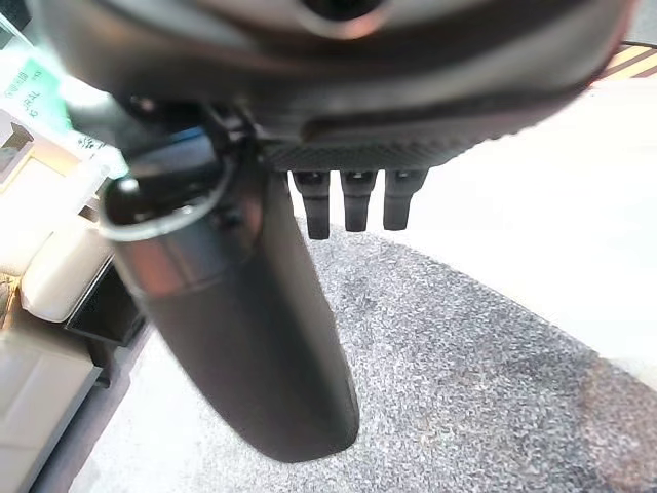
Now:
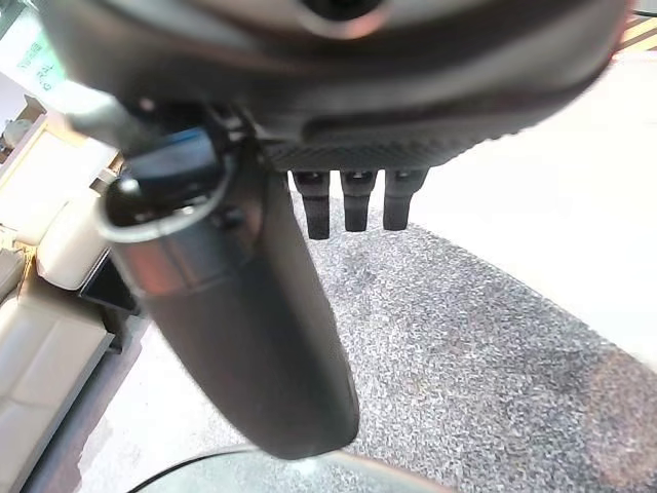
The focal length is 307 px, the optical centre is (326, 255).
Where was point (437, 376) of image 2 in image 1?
[447, 409]
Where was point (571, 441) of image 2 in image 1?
[592, 476]
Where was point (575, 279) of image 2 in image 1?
[581, 305]
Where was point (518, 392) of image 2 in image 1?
[533, 426]
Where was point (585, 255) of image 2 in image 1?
[589, 280]
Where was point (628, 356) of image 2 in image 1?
[642, 385]
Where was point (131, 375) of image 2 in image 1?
[120, 412]
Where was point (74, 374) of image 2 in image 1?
[58, 412]
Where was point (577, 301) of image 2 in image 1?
[585, 328]
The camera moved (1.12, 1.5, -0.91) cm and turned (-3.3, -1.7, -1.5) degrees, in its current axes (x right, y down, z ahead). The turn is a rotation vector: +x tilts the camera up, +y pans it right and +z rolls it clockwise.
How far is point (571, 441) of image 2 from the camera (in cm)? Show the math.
Same point in image 1: (592, 476)
Lens distortion: too large to triangulate
Estimated depth ≈ 25.7 cm
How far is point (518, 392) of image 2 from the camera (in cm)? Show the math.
Same point in image 1: (533, 426)
Lens distortion: small
Corrected for the turn = (533, 426) rotated by (3.3, 1.7, 1.5) degrees = (536, 412)
Shift in y = 412 - 392 = 20 px
Pixels from centre = 412 - 255 = 157 px
Depth = (focal length × move down - pixels from centre × move ahead) / shift = (307 × 1.5 - 157 × (-0.91)) / 20 = (460.5 - (-142.87)) / 20 = 603.37 / 20 = 30.2 cm
